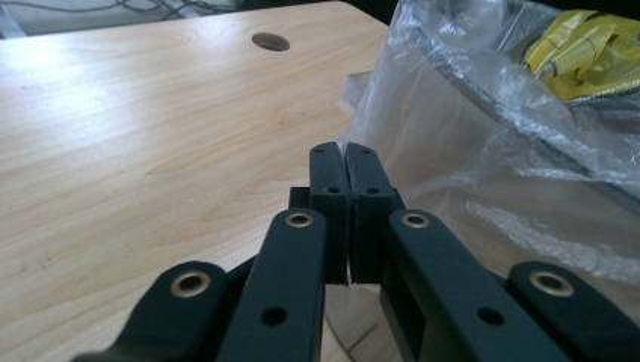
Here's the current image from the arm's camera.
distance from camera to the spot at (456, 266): 6.2 centimetres
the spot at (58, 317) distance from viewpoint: 16.0 centimetres
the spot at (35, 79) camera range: 26.8 centimetres
